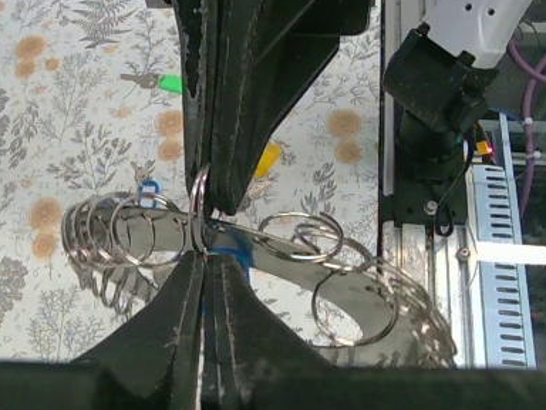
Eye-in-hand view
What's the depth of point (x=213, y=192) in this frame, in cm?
Around 13.4 centimeters.
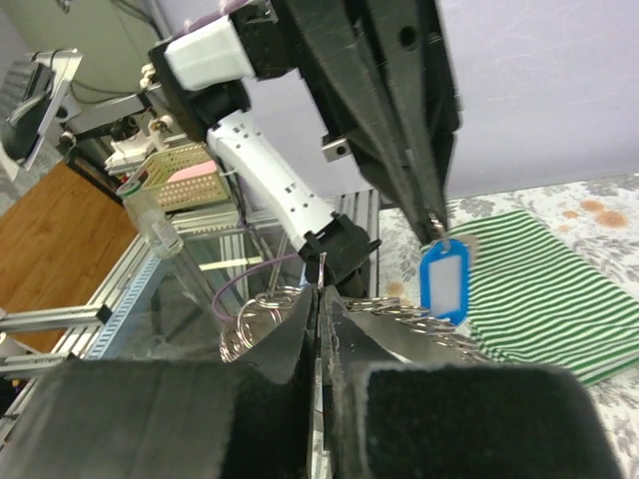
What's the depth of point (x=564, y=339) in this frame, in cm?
Around 45.5 centimeters.
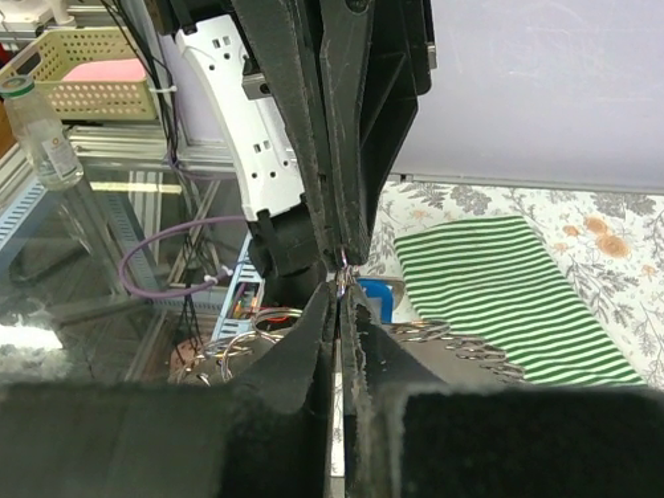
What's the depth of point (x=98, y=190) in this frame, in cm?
Around 80.2 centimeters.
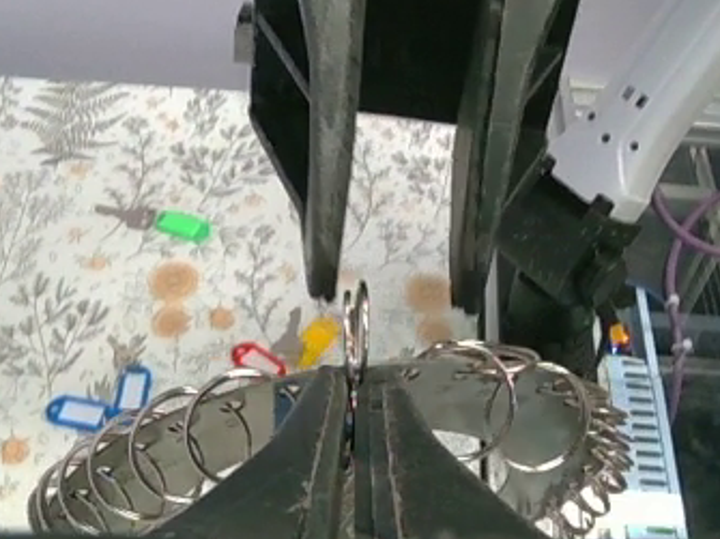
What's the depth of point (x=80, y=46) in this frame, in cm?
Around 85.8 centimeters.
